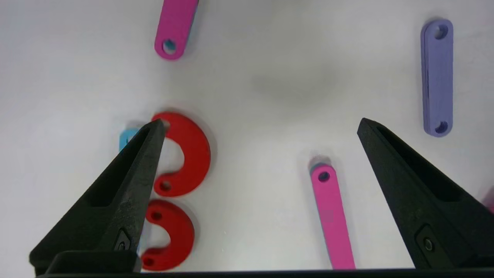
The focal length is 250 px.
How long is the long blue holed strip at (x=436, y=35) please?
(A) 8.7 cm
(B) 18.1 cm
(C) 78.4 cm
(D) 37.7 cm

A

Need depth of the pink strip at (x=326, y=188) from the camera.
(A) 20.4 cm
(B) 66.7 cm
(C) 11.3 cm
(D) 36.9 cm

A

